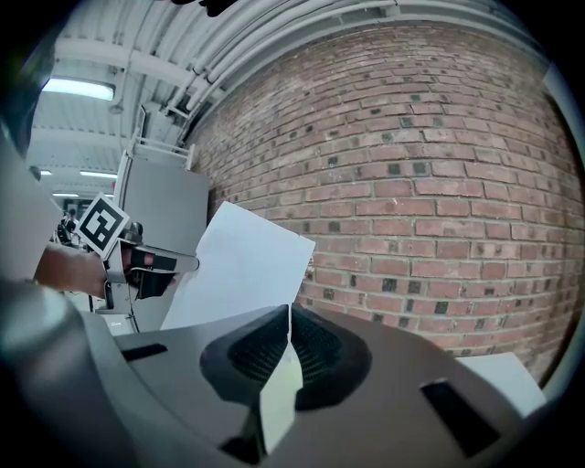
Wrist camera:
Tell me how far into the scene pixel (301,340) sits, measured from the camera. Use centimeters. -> 8.9 centimeters
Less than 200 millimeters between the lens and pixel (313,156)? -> no
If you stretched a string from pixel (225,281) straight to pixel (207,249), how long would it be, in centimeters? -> 6.7 centimeters
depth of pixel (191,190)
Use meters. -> 0.704 meters
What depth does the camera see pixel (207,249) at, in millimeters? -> 225 millimeters
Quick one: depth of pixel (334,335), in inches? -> 2.5 inches
